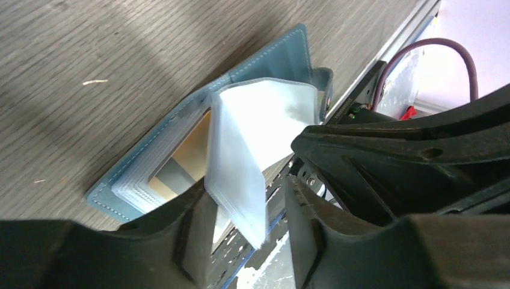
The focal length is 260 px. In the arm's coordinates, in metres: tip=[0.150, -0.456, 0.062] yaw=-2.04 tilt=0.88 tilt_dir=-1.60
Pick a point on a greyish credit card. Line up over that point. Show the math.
Greyish credit card: at (174, 173)
Going straight down, the gripper lands at: (246, 174)
Offset right in the image ≈ -0.033 m
Offset up in the image ≈ 0.008 m
Image right, in the arm's axes = (cos(yaw), sin(yaw)) = (cos(-2.04), sin(-2.04)) = (-0.452, -0.892)
Image up, in the arm's axes = (-sin(yaw), cos(yaw)) = (0.892, -0.452)
Move = offset right × image right + offset up × image up = -0.033 × (-0.452, -0.892) + 0.008 × (0.892, -0.452) = (0.022, 0.026) m
Target = tip + move = (0.150, -0.456) + (0.022, 0.026) = (0.172, -0.430) m
Distance to move = √(0.022² + 0.026²) = 0.034 m
Lined up to begin with (within 0.02 m)? 0.034 ≥ 0.02, so no
